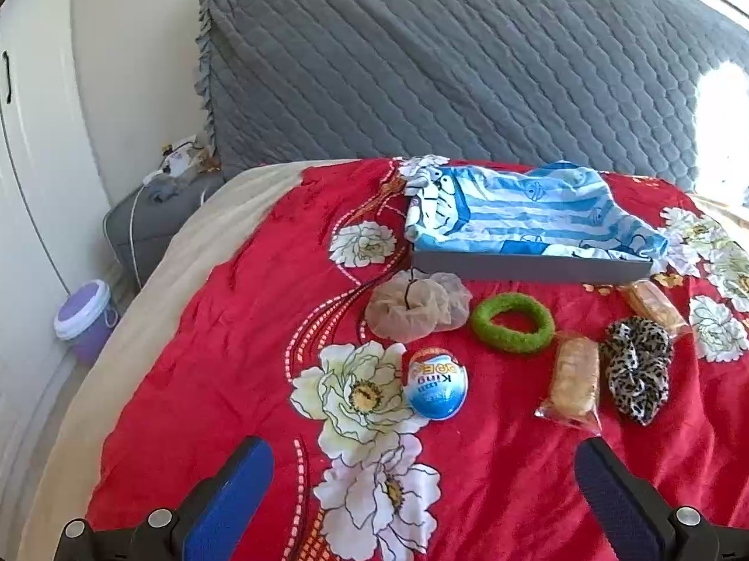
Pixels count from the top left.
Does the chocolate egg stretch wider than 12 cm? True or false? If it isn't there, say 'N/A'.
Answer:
False
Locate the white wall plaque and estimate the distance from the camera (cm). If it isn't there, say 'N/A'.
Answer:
N/A
